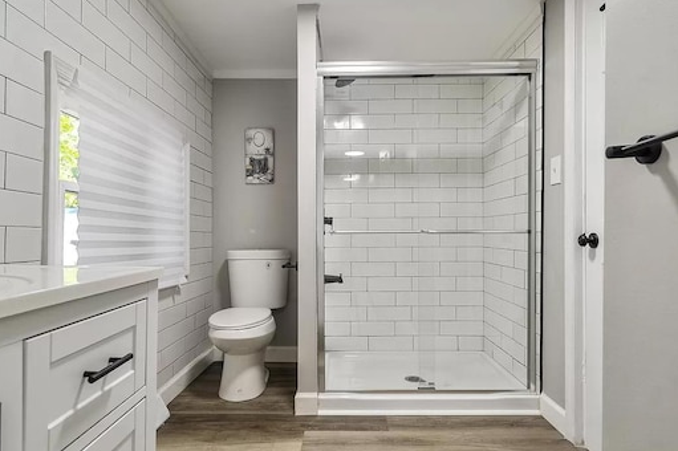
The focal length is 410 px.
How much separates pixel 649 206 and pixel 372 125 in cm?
177

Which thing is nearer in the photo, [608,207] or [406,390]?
[608,207]

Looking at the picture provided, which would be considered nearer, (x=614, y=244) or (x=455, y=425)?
(x=614, y=244)

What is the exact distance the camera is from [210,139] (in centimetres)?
319

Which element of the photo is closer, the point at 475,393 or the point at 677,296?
the point at 677,296

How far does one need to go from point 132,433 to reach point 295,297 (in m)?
2.30

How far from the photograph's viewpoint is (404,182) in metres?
2.58

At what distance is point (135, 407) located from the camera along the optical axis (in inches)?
36.3

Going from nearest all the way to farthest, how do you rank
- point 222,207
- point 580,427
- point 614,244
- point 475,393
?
point 614,244, point 580,427, point 475,393, point 222,207

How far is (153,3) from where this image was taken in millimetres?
2207

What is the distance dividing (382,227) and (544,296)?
98cm

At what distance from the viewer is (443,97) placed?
246cm

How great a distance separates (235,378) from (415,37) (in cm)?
241

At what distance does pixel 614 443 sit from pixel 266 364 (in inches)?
98.9

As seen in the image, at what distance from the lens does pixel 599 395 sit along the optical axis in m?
1.77

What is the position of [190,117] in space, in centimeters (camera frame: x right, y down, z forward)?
(-102, -75, 282)

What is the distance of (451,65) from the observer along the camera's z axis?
7.62 ft

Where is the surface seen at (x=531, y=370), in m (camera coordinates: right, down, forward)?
(1.08, 0.81, 2.27)

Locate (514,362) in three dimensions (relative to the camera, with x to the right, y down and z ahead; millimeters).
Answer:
(1026, 803, 2372)

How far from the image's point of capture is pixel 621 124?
3.22 ft

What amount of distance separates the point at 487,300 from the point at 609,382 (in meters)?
1.54

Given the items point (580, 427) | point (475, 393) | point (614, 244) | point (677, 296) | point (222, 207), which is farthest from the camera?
point (222, 207)

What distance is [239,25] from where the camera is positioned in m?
2.51
